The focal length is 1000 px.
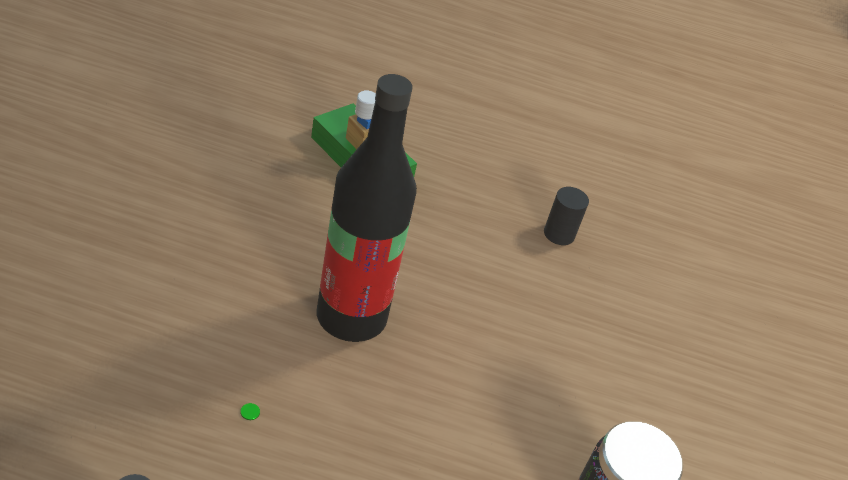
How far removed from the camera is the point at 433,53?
4.689 ft

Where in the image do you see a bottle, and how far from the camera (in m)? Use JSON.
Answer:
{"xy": [369, 222], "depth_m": 0.915}

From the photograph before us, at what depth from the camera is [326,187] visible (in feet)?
3.916

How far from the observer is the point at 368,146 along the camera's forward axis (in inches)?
35.06

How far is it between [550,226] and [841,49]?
759 millimetres

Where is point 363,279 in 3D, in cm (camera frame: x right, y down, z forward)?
(-5.8, 3.8, 96.9)

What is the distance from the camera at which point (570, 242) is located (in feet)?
3.920

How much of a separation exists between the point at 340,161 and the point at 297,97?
0.458ft

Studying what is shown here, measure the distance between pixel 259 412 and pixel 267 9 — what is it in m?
0.693

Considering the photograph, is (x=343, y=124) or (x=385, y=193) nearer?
(x=385, y=193)

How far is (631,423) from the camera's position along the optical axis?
88.9cm

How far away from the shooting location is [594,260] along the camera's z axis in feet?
3.886

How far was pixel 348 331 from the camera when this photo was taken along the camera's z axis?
3.361 feet

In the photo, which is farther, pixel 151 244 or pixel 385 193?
pixel 151 244

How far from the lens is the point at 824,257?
1261 millimetres

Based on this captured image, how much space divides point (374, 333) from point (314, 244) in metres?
0.144

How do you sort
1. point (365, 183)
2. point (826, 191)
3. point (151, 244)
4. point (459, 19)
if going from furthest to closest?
1. point (459, 19)
2. point (826, 191)
3. point (151, 244)
4. point (365, 183)

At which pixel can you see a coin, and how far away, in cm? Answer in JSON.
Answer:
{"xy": [250, 411], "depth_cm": 95.3}

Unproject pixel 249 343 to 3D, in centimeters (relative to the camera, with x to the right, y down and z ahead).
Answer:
(-17.6, 10.4, 101.2)
